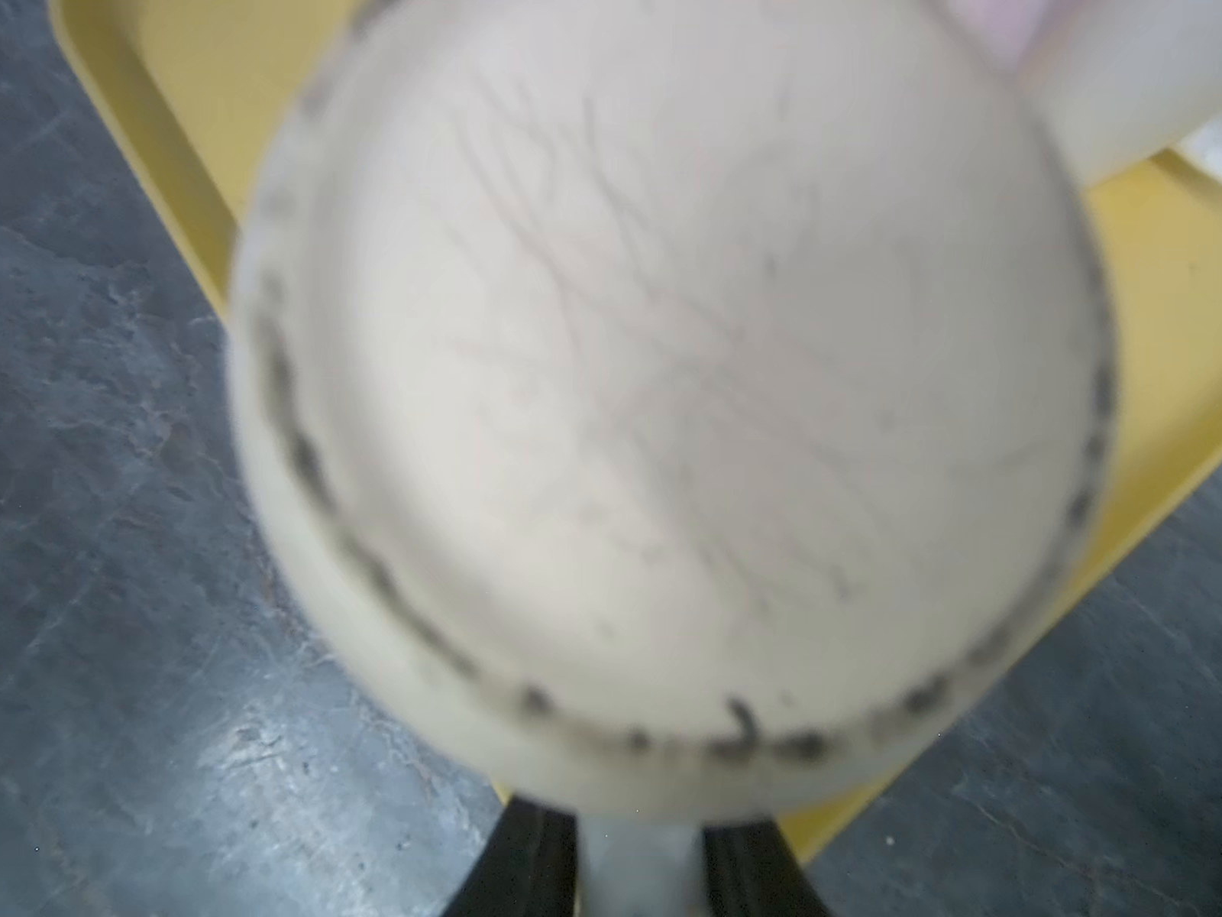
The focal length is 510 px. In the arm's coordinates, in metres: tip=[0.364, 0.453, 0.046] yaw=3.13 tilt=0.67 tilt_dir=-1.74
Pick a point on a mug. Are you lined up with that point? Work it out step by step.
Mug: at (1142, 74)
Spot straight below the gripper: (611, 702)
Gap right in the image ≈ 0.119 m
Gap up in the image ≈ 0.134 m
Image right, in the arm's axes = (cos(yaw), sin(yaw)) = (cos(3.13), sin(3.13)) = (-1.000, 0.012)
Image up, in the arm's axes = (-sin(yaw), cos(yaw)) = (-0.012, -1.000)
Move = gap right × image right + gap up × image up = 0.119 × (-1.000, 0.012) + 0.134 × (-0.012, -1.000) = (-0.121, -0.133) m
Target = tip + move = (0.364, 0.453) + (-0.121, -0.133) = (0.243, 0.320) m
Length of the move = √((-0.121)² + (-0.133)²) = 0.180 m
Lined up (within 0.02 m)? 0.180 ≥ 0.02, so no
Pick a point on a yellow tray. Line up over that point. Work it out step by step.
Yellow tray: at (195, 84)
Spot straight below the gripper: (611, 702)
Gap right in the image ≈ -0.109 m
Gap up in the image ≈ 0.146 m
Image right, in the arm's axes = (cos(yaw), sin(yaw)) = (cos(3.13), sin(3.13)) = (-1.000, 0.012)
Image up, in the arm's axes = (-sin(yaw), cos(yaw)) = (-0.012, -1.000)
Move = gap right × image right + gap up × image up = -0.109 × (-1.000, 0.012) + 0.146 × (-0.012, -1.000) = (0.107, -0.147) m
Target = tip + move = (0.364, 0.453) + (0.107, -0.147) = (0.471, 0.306) m
Length of the move = √(0.107² + (-0.147)²) = 0.182 m
Lined up already (within 0.02 m)? 0.182 ≥ 0.02, so no
